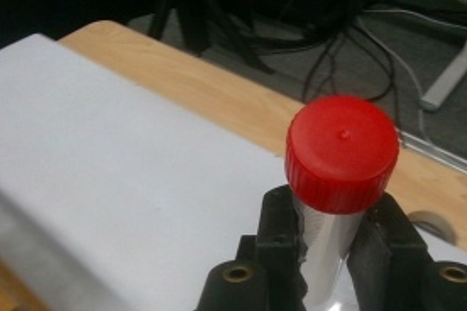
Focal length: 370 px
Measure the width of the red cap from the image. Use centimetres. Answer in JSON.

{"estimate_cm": 1.6}

